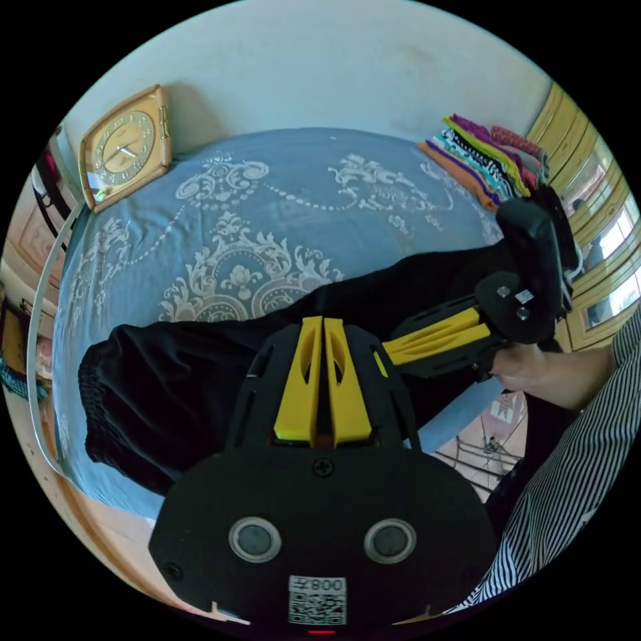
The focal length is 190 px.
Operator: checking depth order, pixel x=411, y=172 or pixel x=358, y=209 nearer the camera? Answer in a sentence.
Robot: Of pixel x=411, y=172 and pixel x=358, y=209, the lower depth value goes to pixel x=358, y=209.
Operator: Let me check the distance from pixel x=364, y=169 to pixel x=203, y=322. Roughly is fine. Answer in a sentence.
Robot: The real-world distance between pixel x=364, y=169 and pixel x=203, y=322 is approximately 576 mm.
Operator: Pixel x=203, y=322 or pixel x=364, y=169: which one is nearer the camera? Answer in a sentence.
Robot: Checking pixel x=203, y=322 against pixel x=364, y=169, the one with less depth is pixel x=203, y=322.
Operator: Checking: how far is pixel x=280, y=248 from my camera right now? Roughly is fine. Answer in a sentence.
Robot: The distance between the lens and pixel x=280, y=248 is 310 mm.
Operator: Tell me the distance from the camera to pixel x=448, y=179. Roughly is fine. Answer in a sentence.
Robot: Seen from the camera, pixel x=448, y=179 lies at a depth of 528 mm.
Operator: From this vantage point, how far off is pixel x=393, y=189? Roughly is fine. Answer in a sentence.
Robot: From the viewpoint of this photo, pixel x=393, y=189 is 418 mm away.
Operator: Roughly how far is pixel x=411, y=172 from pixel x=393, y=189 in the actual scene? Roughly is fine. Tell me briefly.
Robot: Straight-line distance, pixel x=411, y=172 to pixel x=393, y=189: 199 mm.
